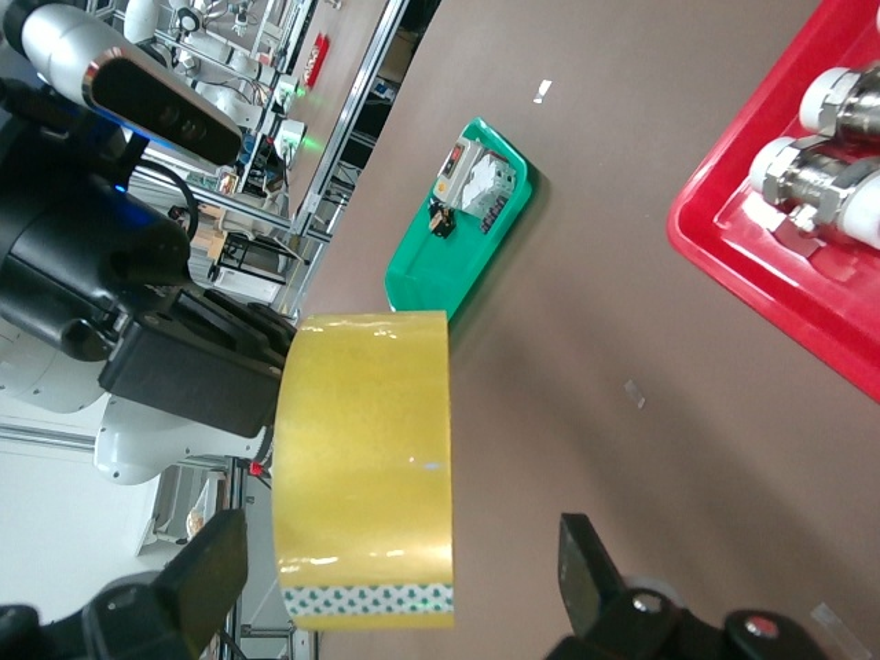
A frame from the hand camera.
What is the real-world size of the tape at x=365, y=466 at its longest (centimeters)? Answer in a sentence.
Along its longest axis, the tape at x=365, y=466 measures 9.8 cm.
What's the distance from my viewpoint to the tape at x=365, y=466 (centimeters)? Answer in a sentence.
In this image, the depth of the tape at x=365, y=466 is roughly 14.7 cm.
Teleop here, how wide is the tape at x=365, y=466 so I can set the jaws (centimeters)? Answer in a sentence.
In reality, the tape at x=365, y=466 is 4.9 cm wide.
